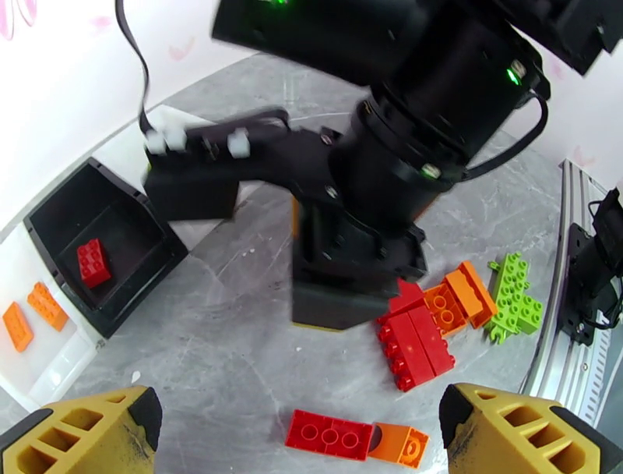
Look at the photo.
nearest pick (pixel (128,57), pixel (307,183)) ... pixel (307,183)
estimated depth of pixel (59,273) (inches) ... 8.9
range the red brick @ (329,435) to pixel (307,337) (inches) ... 3.7
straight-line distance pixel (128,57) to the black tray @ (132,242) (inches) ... 14.4
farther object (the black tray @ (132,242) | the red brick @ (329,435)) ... black tray
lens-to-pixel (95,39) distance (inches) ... 14.3
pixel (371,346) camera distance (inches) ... 11.0
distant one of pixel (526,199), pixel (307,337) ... pixel (526,199)
